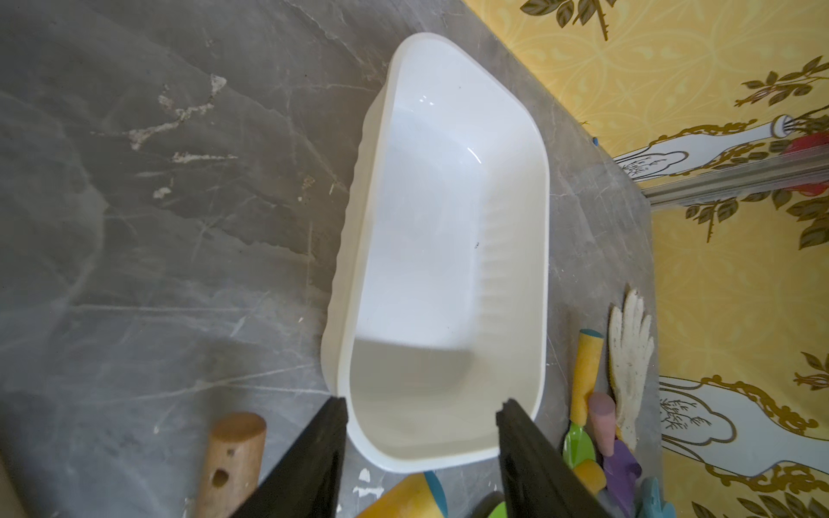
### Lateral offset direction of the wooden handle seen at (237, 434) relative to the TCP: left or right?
Left, that's it.

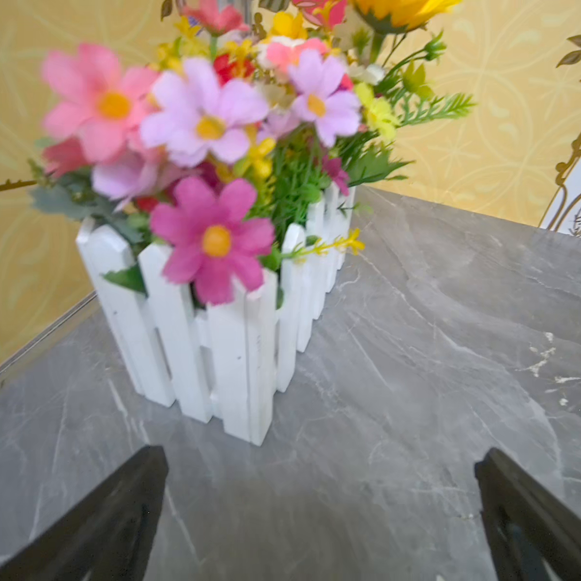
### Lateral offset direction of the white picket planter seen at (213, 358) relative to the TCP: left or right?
Left, that's it.

